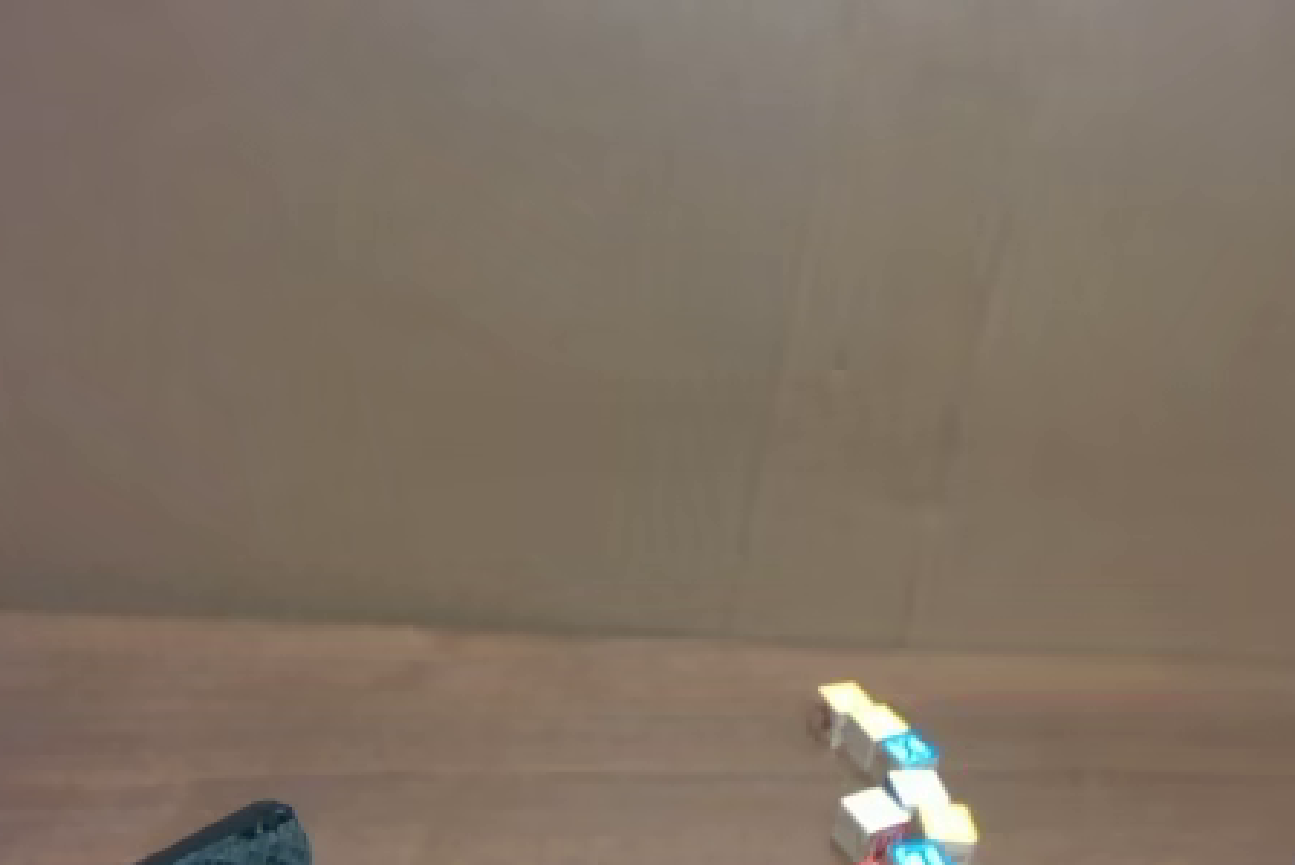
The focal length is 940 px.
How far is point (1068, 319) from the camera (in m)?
0.70
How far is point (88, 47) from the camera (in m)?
0.52
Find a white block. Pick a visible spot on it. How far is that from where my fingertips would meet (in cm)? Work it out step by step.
Where the fingertips would meet: at (777, 855), depth ≈ 9.5 cm
White block: at (871, 820), depth ≈ 53.8 cm
Ahead = object depth − fingertip depth = 53.8 − 9.5 = 44.3 cm
Right of the fingertips ≈ 5.0 cm
Down from the fingertips ≈ 13.6 cm
Straight-line distance = √(ahead² + right² + down²) = √(44.3² + 5.0² + 13.6²) = 46.6 cm
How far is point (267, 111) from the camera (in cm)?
54.6
